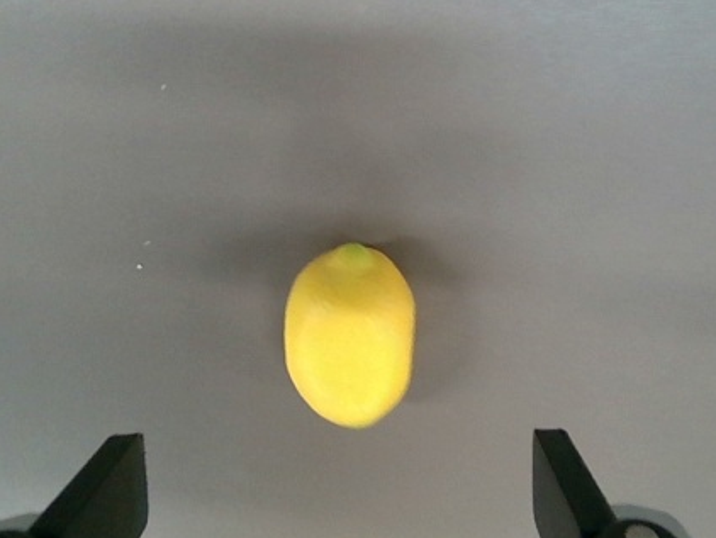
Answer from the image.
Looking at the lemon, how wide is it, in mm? 57 mm
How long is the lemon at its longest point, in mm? 83 mm
